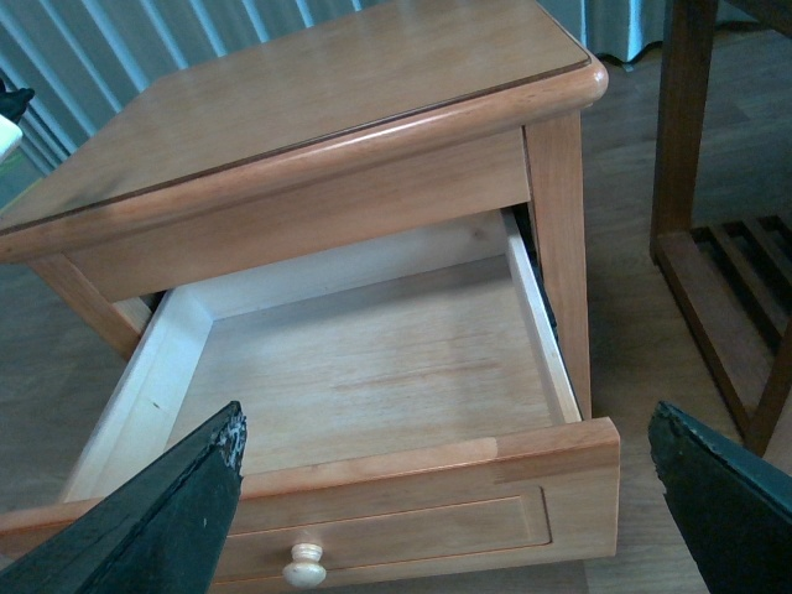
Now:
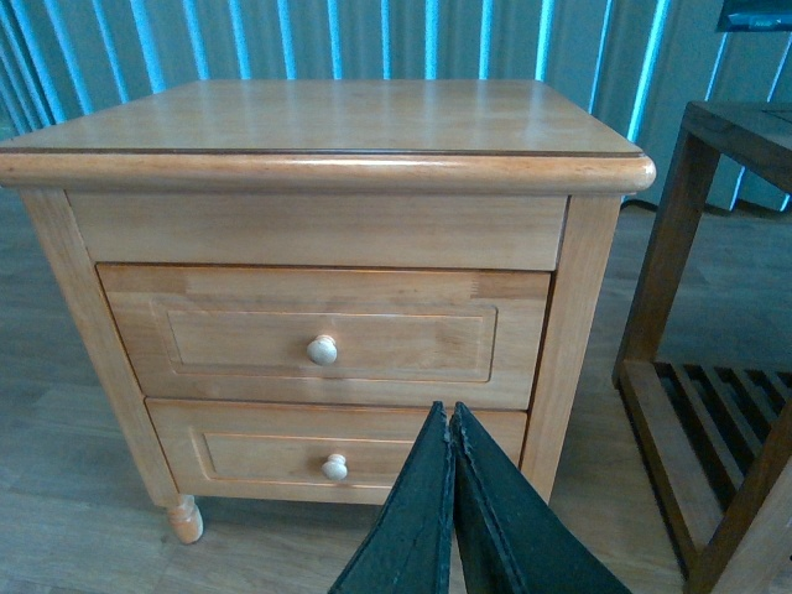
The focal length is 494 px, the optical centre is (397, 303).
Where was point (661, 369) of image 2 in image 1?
[698, 235]
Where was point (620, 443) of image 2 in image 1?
[665, 321]
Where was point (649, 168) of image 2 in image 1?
[598, 75]
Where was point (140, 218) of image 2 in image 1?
[133, 257]
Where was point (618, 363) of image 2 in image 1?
[652, 238]
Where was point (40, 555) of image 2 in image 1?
hidden
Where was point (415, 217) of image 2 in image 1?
[376, 189]
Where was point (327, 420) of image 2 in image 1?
hidden
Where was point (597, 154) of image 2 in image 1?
[538, 76]
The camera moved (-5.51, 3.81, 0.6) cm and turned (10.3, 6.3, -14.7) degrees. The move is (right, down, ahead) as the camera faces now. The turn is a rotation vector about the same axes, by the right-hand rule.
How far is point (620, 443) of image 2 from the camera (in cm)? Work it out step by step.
In image 1: (665, 321)
Lens distortion: small
With the camera's turn undone = (665, 321) rotated by (-10.3, -6.3, 14.7) degrees = (582, 468)
Disparity in x = 582 − 620 = -38 px
Pixels from centre = 582 − 397 = 185 px
Depth = (focal length × move right − pixels from centre × move ahead) / disparity = (494 × (-5.51) − 185 × 0.6) / (-38) = (-2721.94 − 111) / (-38) = -2832.94 / (-38) = 74.6 cm
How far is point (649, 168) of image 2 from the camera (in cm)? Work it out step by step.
In image 1: (598, 75)
Lens distortion: small
With the camera's turn undone = (598, 75) rotated by (-10.3, -6.3, 14.7) degrees = (564, 227)
Disparity in x = 564 − 649 = -85 px
Pixels from centre = 564 − 397 = 167 px
Depth = (focal length × move right − pixels from centre × move ahead) / disparity = (494 × (-5.51) − 167 × 0.6) / (-85) = (-2721.94 − 100.2) / (-85) = -2822.14 / (-85) = 33.2 cm
